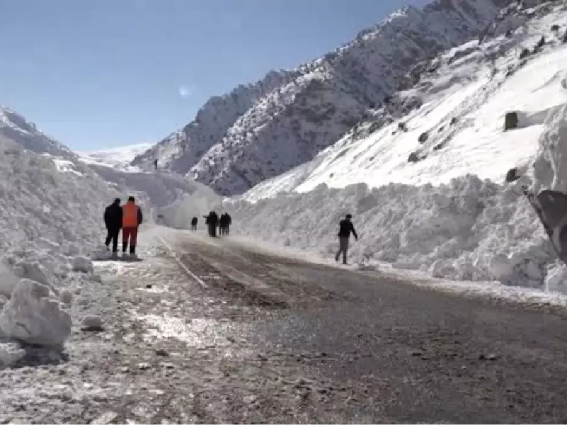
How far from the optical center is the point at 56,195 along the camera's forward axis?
23069 millimetres

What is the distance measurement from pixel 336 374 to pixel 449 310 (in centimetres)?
410

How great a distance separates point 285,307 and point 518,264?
6.41 metres

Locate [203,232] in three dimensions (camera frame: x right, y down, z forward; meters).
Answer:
(-6.97, 1.72, 49.75)

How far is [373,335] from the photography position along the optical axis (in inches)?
268

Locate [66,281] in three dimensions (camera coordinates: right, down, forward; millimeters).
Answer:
(-3949, 1264, 10437)

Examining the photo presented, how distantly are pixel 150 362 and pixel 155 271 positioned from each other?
7.52 metres

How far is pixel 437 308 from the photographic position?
8.86 metres

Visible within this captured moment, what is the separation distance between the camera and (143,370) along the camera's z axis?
5.24 meters

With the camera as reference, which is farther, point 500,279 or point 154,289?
point 500,279

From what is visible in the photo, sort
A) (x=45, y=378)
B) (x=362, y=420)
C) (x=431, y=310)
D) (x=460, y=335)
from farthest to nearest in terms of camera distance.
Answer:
(x=431, y=310), (x=460, y=335), (x=45, y=378), (x=362, y=420)

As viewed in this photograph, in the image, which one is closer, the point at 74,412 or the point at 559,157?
the point at 74,412

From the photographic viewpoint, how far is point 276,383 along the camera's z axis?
16.0ft

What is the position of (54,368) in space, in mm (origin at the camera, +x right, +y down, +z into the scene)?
(-2066, 1412, 5179)

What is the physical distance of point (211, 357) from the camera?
5724 millimetres

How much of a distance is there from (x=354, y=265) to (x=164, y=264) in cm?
565

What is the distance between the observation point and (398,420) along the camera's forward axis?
160 inches

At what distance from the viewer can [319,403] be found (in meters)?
4.40

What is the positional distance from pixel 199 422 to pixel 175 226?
76.5 m

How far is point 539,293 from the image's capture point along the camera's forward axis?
1091cm

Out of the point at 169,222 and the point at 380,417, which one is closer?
the point at 380,417

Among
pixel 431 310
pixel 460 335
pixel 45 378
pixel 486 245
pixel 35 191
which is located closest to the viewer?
pixel 45 378

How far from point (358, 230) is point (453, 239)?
262 inches
